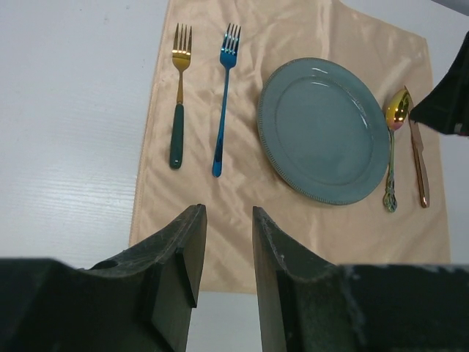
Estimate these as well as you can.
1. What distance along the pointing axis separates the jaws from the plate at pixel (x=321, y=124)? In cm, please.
Still 24.4 cm.
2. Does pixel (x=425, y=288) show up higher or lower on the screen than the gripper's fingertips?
In the photo, pixel (x=425, y=288) appears lower than the gripper's fingertips.
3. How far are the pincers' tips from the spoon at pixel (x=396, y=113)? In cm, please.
42.3 cm in a straight line.
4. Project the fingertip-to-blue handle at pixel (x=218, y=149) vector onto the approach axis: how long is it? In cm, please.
Close to 17.1 cm.
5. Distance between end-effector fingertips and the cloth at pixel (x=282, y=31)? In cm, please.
About 38.7 cm.
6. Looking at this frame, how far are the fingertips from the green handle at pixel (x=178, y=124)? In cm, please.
Something like 22.0 cm.
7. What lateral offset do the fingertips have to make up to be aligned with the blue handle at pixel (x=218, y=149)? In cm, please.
About 2.1 cm to the left, I think.
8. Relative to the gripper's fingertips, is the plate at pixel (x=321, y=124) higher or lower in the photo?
The plate at pixel (x=321, y=124) is higher in the photo.
